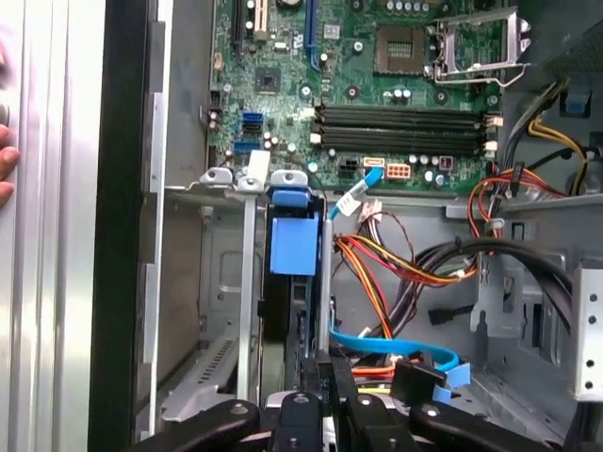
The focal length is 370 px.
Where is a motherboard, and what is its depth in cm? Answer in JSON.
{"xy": [323, 84], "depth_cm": 31.4}
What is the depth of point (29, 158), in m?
0.34
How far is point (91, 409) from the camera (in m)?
0.16
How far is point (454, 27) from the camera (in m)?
0.31
